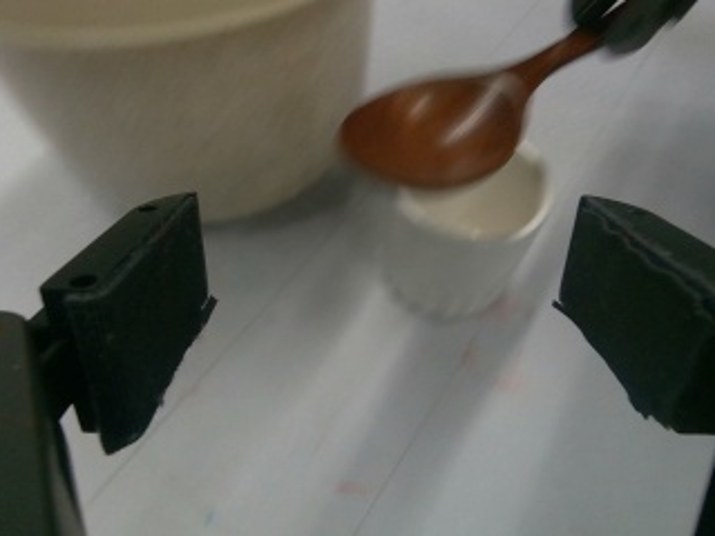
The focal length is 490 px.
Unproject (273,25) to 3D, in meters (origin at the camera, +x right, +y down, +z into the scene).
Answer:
(-0.028, -0.081, 0.162)

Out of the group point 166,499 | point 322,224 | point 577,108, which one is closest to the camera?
point 166,499

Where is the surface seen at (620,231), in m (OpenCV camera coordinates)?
(0.047, -0.007, 0.087)

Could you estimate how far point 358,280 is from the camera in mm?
250

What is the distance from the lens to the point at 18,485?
0.046 m

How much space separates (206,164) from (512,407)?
0.169m

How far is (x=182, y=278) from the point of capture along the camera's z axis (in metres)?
0.093

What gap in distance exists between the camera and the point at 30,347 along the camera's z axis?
65mm

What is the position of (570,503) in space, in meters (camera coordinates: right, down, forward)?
(0.086, 0.096, 0.196)

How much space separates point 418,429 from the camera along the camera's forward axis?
0.690 feet

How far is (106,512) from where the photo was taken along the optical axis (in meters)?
0.190

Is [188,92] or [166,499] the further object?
[166,499]

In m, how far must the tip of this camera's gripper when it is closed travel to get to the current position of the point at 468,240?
0.079

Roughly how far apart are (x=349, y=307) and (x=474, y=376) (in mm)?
68

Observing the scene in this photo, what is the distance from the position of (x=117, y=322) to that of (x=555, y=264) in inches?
9.14

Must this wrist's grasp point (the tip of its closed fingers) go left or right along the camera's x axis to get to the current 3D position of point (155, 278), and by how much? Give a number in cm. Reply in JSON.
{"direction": "left", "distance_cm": 3.8}

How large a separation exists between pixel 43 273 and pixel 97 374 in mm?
214

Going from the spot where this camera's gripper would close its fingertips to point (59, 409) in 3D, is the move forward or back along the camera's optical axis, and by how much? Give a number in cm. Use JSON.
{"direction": "back", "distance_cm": 3.7}

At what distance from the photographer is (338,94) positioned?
220mm

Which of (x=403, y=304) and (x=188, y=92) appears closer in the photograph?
(x=188, y=92)

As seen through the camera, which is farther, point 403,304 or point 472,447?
point 403,304

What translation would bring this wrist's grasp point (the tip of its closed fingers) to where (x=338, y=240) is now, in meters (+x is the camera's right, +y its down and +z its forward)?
(-0.014, -0.010, 0.154)

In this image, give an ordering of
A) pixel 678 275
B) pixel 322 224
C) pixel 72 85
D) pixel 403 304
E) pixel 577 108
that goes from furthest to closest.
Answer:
pixel 577 108 → pixel 322 224 → pixel 403 304 → pixel 72 85 → pixel 678 275

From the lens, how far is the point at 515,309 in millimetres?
242

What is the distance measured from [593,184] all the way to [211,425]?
0.809ft

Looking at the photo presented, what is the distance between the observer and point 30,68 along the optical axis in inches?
6.18

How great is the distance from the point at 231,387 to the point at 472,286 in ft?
0.381
